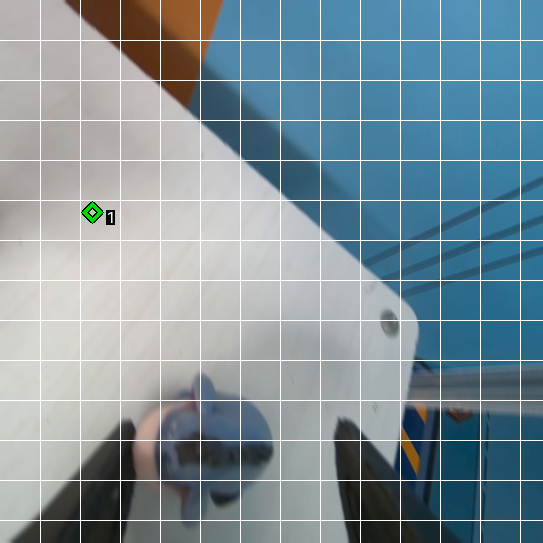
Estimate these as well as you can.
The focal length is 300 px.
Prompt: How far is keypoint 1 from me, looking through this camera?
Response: Approximately 11.8 cm.

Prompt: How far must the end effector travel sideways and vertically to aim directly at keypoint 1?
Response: Left: 5.4 cm; up: 5.1 cm.

